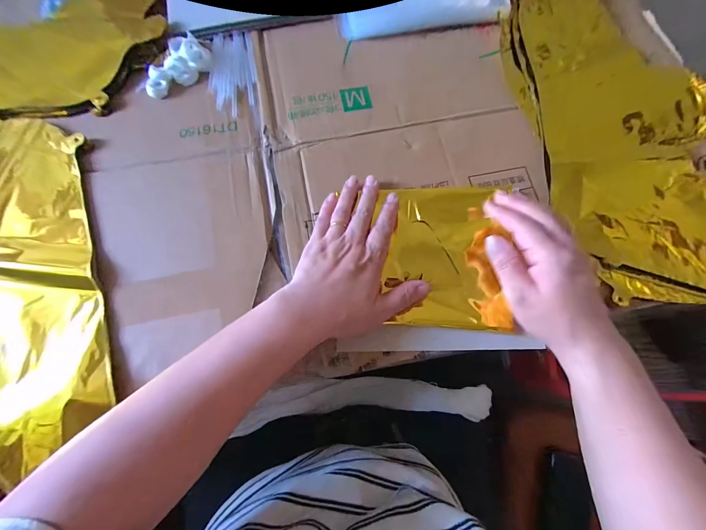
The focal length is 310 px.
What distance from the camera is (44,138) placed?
1.121 ft

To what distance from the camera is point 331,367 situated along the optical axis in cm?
28.3

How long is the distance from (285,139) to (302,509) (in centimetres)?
37.1

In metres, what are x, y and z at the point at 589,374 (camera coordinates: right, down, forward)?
(0.178, 0.082, 0.233)

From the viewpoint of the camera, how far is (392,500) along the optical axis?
1.015 ft

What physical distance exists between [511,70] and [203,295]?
0.434 m

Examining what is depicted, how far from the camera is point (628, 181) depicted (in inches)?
13.05

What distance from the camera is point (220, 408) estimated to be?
227 millimetres

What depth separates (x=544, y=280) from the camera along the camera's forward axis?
239 mm

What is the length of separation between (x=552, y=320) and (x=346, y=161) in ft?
0.805

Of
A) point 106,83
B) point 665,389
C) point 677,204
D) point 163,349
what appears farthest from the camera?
point 665,389

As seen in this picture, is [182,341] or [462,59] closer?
[182,341]

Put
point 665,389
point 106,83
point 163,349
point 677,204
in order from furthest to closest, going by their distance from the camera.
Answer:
point 665,389 > point 106,83 > point 677,204 > point 163,349

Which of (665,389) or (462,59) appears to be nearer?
(462,59)

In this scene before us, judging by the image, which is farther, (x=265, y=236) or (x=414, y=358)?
(x=265, y=236)

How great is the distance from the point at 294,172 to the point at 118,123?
22.2 cm

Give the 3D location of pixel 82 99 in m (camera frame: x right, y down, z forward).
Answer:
(-0.314, -0.193, 0.360)

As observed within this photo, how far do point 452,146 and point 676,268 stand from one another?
246mm

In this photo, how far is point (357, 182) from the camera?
319mm

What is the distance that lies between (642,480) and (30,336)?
1.742ft

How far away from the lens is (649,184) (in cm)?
32.6

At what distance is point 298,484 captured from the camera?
0.306m

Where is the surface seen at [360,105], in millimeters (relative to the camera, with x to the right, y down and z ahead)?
(9, -185, 359)
